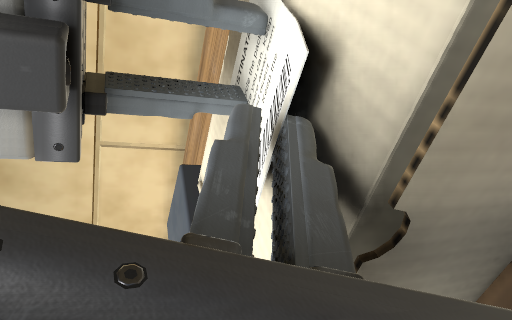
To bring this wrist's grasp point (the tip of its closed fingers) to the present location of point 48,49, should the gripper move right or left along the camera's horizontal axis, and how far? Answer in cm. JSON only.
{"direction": "left", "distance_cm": 8.0}

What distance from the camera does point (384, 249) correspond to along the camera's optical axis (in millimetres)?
123

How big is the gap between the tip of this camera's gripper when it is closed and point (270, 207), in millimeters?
52

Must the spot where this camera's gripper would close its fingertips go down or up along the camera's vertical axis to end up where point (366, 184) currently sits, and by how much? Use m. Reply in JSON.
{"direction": "down", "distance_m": 0.018}

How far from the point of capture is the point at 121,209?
0.931 meters

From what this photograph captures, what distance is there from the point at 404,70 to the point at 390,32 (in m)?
0.014

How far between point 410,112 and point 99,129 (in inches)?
30.85

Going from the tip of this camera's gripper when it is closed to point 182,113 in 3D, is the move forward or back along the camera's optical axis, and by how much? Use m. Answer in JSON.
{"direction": "forward", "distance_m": 0.062}

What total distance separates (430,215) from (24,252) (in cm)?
10.4

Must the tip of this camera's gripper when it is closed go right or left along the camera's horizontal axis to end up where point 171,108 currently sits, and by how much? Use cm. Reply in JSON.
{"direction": "left", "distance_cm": 4.9}

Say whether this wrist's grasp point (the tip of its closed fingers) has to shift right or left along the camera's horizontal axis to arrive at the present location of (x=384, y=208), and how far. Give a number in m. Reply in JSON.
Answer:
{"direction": "right", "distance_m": 0.037}

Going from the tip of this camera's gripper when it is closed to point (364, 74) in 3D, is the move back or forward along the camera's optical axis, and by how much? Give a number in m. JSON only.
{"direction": "back", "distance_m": 0.025}

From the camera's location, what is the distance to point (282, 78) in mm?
163

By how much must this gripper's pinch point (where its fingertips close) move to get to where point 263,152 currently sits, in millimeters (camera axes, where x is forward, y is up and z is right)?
(21, -7, -1)

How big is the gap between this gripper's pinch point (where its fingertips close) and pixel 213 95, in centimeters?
7.5

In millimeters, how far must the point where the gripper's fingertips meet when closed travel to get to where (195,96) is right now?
73

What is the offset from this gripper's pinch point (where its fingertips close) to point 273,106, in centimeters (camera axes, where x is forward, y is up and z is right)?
(1.9, 1.3, 0.3)

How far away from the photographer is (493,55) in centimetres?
8.6

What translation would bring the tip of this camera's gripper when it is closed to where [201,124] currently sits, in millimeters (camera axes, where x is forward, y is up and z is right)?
(564, 53, -102)

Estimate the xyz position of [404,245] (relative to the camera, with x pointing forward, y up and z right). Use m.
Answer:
(0.123, -0.026, 0.046)
